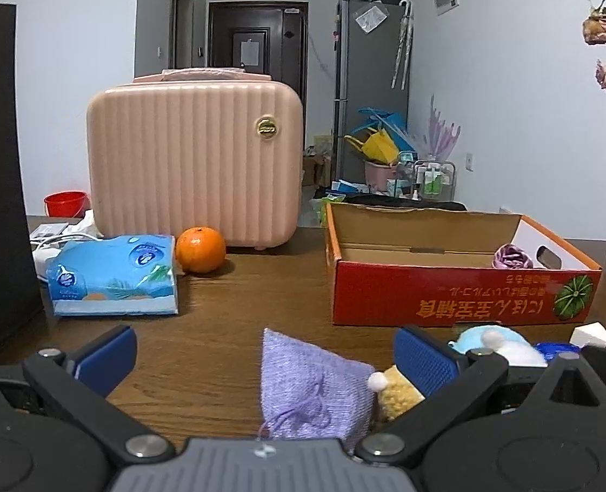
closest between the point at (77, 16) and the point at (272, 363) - The point at (272, 363)
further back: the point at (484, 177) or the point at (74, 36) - The point at (74, 36)
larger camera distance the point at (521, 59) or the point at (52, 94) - The point at (52, 94)
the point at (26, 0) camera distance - 2.05 metres
